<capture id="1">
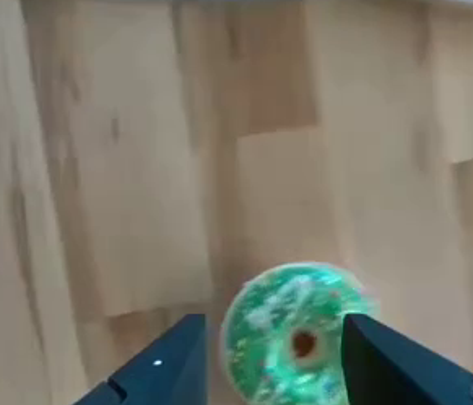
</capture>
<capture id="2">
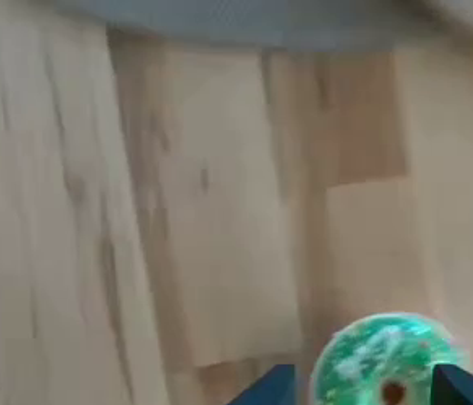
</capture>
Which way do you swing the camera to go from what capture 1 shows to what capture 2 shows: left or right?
left
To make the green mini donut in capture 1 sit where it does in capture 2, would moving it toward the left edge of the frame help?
no
